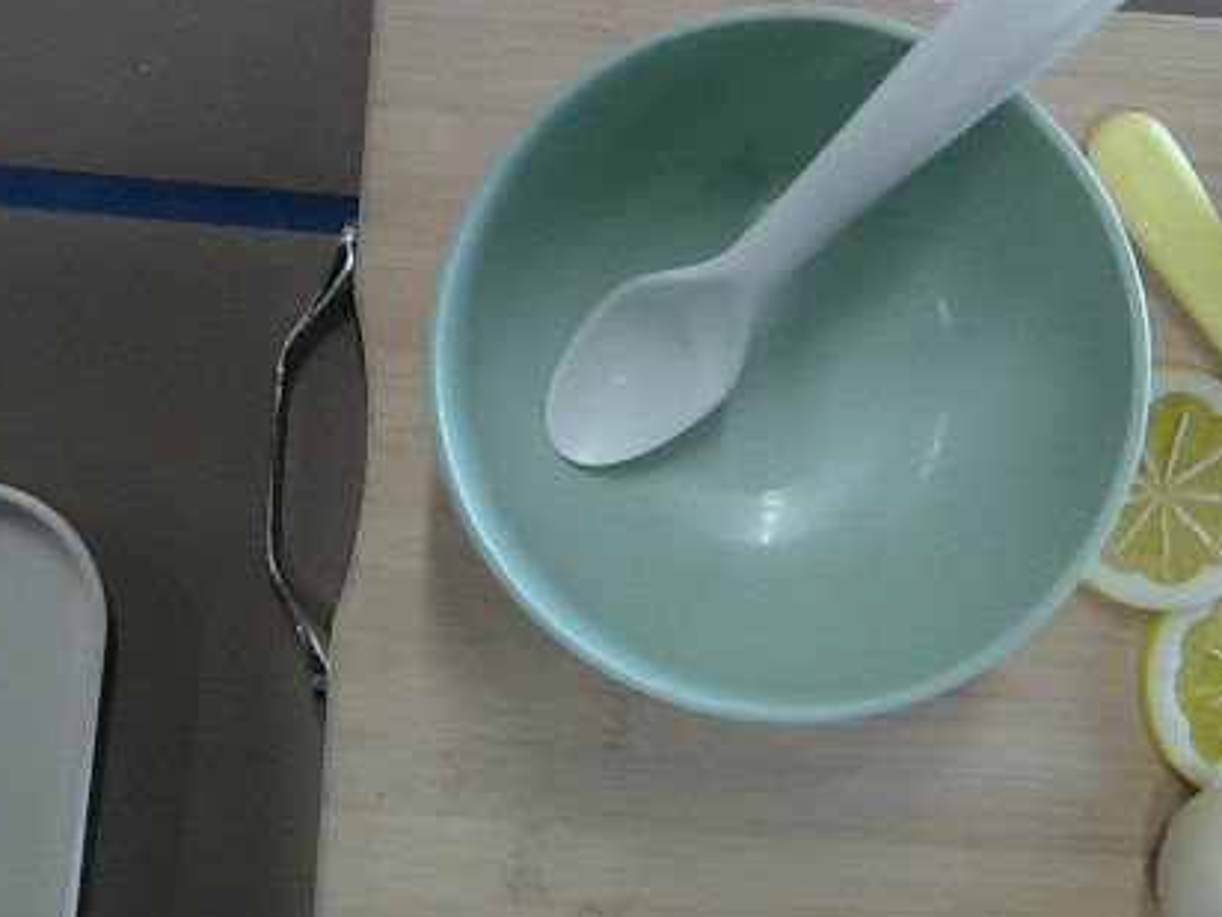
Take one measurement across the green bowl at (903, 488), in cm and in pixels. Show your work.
True size ≈ 13.4 cm
Edges: (484, 186), (1092, 551)
Size in pixels = √((1092 - 484)² + (551 - 186)²) = 709 px
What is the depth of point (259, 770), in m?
0.349
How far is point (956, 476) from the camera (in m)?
0.290
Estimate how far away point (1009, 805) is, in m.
0.339
